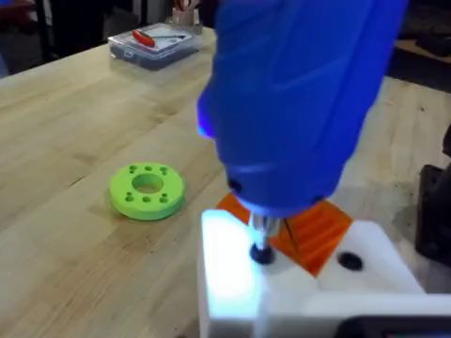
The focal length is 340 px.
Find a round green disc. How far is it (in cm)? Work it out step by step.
Location: (147, 183)
Edges: (109, 191), (183, 191)
Size in pixels = 183 - 109 = 74 px
Physical size ~ 8.5 cm
Distance from the camera = focal length * physical size / size in pixels = 340 * 8.5 / 74 = 39.1 cm
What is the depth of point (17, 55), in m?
2.76
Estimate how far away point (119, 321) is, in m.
0.29
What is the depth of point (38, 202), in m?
0.39
